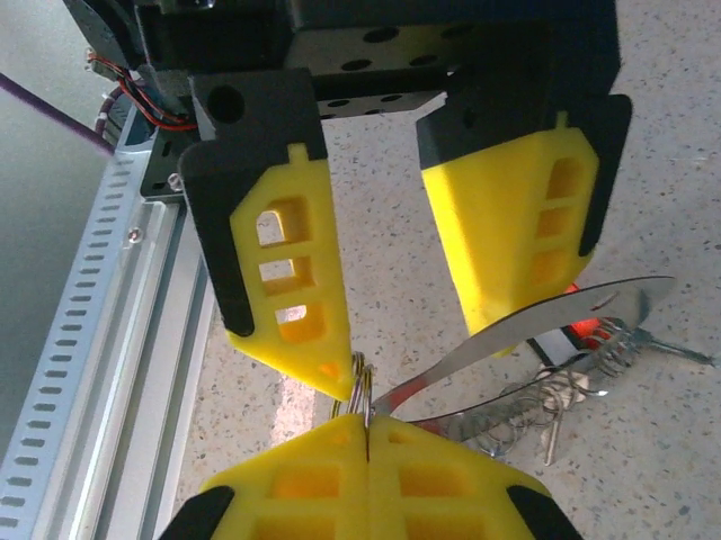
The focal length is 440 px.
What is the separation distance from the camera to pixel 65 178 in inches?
14.93

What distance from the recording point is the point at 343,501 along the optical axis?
0.197 ft

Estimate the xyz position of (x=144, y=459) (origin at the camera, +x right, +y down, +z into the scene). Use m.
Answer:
(-0.130, 0.111, 0.261)

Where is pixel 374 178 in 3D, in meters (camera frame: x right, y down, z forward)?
(0.009, -0.066, 0.304)

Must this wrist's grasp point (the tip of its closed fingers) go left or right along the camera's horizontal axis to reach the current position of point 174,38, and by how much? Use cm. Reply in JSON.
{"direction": "left", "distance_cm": 3.7}

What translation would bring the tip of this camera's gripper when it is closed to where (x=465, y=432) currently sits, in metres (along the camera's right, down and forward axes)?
(0.051, 0.045, 0.129)

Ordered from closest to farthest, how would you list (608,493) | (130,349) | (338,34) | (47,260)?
(338,34)
(608,493)
(130,349)
(47,260)

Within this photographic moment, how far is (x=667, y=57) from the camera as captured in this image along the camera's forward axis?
0.290 meters

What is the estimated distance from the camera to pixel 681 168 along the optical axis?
0.258 metres

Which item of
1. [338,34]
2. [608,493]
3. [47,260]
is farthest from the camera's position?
[47,260]

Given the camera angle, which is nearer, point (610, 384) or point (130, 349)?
point (610, 384)

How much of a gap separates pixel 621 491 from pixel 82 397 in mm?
316

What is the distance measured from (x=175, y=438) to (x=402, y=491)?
0.773 ft

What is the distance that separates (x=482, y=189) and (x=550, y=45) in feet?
0.121

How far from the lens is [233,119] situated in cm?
7.7

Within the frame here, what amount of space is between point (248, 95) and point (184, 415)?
0.792 feet

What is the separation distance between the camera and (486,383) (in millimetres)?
235

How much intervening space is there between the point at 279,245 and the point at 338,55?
3.8 centimetres

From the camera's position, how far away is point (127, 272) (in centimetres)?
31.9

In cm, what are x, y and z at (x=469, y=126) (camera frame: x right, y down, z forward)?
(2.8, -3.9, 11.6)

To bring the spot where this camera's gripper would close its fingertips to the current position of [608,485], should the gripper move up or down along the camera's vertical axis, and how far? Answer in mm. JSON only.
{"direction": "down", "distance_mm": 65}

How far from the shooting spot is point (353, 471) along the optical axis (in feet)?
0.221

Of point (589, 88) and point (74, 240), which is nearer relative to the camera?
point (589, 88)

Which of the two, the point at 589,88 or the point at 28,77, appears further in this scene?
the point at 28,77

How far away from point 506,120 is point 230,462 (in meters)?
0.232

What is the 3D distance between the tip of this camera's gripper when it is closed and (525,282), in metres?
0.055

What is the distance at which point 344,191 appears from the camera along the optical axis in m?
0.306
